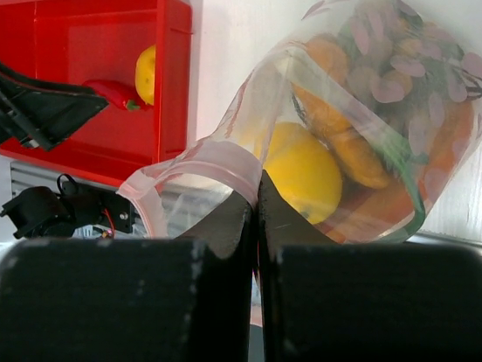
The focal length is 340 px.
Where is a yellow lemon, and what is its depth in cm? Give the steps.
Position in the image: (144, 84)
Edge pixels: (145, 50), (145, 101)
Size in pixels = 101 - 50 = 51 px
Real size ≈ 6.9 cm
Distance from the camera = focal length * real size / size in pixels = 340 * 6.9 / 51 = 46.0 cm
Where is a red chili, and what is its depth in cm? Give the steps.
Position in the image: (123, 95)
Edge pixels: (112, 104), (121, 82)
Size in pixels = sqrt((121 - 112)^2 + (104 - 82)^2) = 24 px
Real size ≈ 3.6 cm
Distance from the camera = focal length * real size / size in pixels = 340 * 3.6 / 24 = 51.0 cm
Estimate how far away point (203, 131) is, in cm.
51.6
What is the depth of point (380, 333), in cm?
2.8
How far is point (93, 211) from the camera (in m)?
0.614
